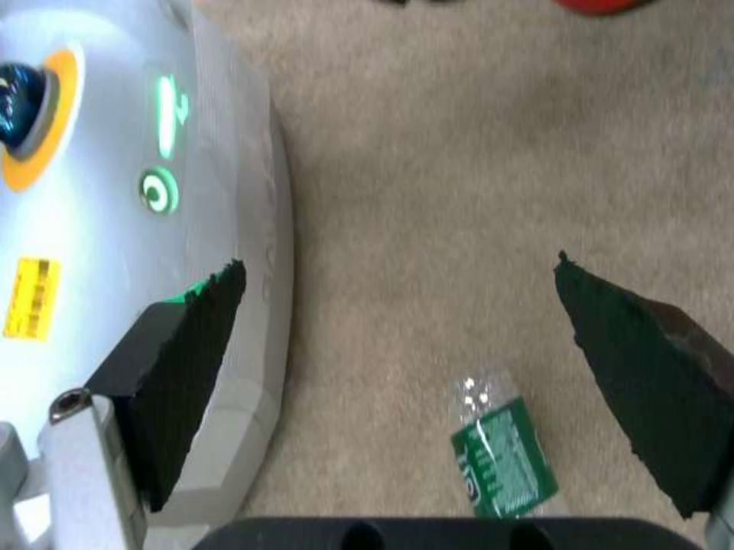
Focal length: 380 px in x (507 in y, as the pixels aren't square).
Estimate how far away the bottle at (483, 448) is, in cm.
27.0
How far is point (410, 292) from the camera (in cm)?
38.0
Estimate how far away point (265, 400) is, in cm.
35.9
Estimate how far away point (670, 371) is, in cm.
7.9
